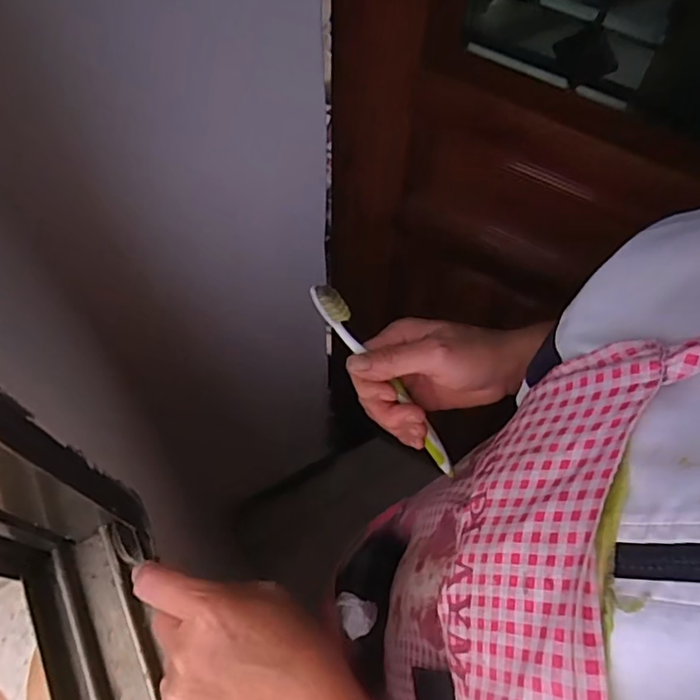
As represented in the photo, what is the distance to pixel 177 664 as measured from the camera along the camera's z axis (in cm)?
28.4

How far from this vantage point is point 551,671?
0.219m

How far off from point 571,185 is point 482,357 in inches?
10.90

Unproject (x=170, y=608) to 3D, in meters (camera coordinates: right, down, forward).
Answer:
(-0.091, 0.131, 0.296)

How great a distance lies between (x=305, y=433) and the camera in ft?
4.796

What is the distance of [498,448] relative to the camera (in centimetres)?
30.9

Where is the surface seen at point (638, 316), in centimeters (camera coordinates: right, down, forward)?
(14.0, -1.6, 28.4)

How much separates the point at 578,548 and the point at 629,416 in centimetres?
6.2

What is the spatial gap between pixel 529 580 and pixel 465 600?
0.130 ft

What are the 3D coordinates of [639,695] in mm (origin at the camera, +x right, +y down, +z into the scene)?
(98, 117, 199)

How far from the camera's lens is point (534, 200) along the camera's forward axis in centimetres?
61.5

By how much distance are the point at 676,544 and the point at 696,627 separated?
29 millimetres

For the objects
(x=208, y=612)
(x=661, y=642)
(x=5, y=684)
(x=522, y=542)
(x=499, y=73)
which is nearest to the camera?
(x=661, y=642)

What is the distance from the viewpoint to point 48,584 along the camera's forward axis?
355 mm

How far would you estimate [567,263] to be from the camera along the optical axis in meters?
0.638

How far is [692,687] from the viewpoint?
0.188m

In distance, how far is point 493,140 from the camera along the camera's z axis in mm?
591

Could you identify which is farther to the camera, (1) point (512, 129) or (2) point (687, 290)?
(1) point (512, 129)

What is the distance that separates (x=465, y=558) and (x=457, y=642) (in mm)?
37

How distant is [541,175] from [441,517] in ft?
1.190

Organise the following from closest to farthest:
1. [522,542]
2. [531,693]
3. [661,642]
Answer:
[661,642], [531,693], [522,542]

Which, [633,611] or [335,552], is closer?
[633,611]
